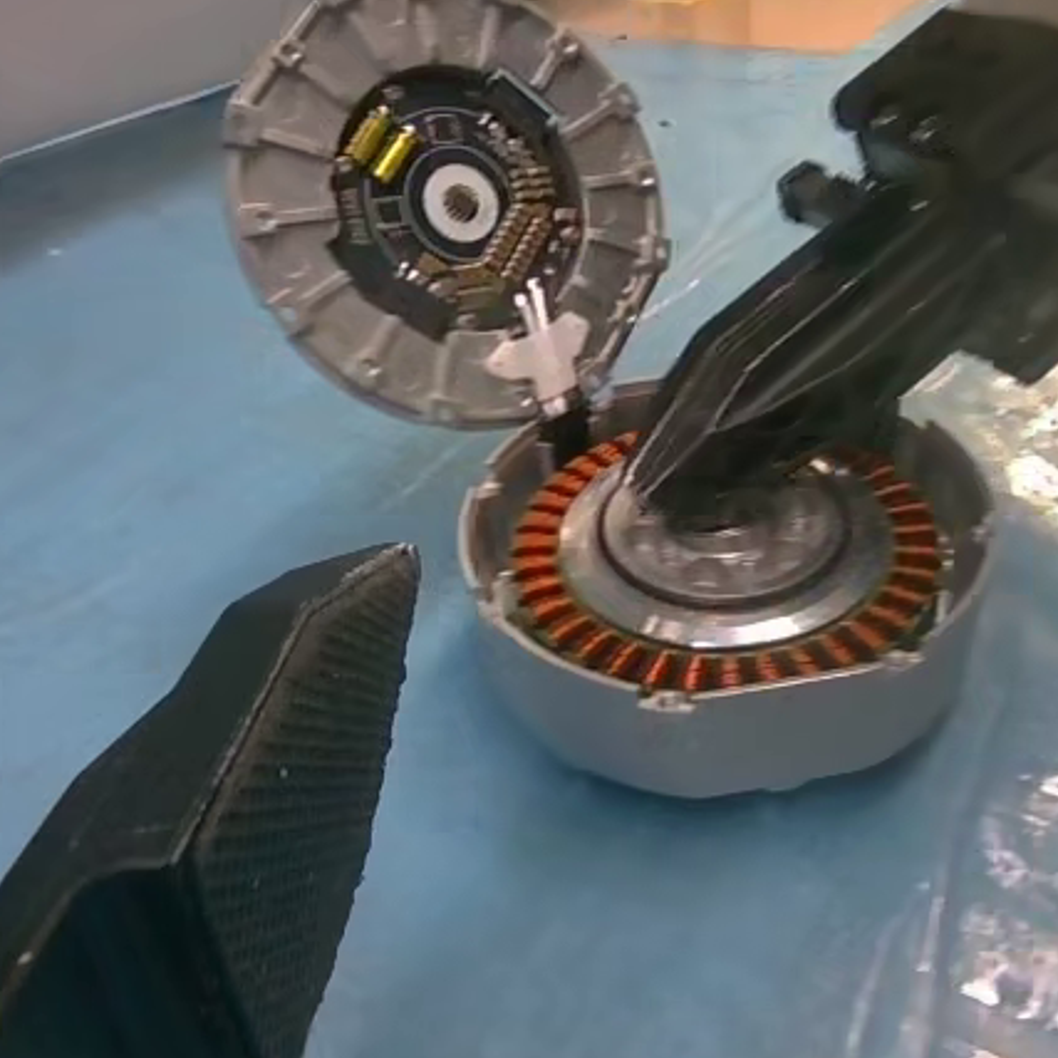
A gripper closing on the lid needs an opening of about 3 in.
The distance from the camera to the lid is 7 in.
